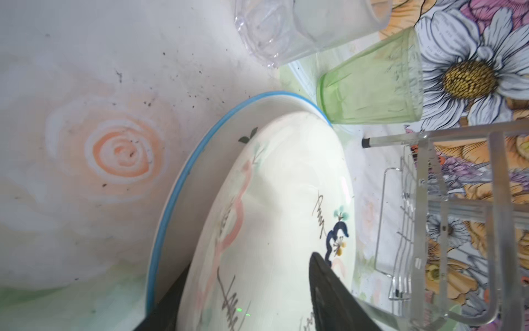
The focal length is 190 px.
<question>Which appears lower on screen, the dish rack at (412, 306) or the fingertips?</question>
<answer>the dish rack at (412, 306)</answer>
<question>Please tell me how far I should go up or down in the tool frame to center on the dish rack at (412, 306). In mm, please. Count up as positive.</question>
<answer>-146</answer>
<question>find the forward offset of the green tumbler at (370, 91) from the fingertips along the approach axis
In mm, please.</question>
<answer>125</answer>
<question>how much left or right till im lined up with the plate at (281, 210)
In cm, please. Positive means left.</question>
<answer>-2.0</answer>
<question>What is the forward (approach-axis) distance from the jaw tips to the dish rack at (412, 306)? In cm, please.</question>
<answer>5.5</answer>
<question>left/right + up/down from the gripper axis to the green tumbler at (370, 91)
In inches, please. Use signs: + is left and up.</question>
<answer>(-4.4, 2.5)</answer>
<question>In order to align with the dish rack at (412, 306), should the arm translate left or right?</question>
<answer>right</answer>
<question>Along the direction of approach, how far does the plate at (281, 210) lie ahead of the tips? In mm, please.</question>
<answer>51</answer>
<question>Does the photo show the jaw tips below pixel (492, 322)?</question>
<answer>no</answer>
